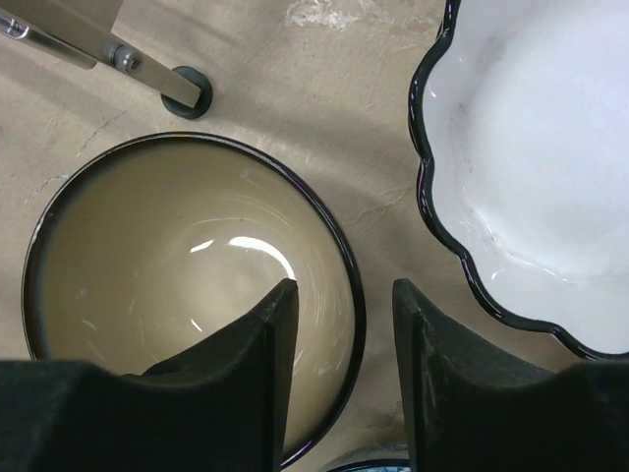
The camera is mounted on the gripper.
The separation between the fingertips and the tan bowl located at (184, 221) measures 7 cm.
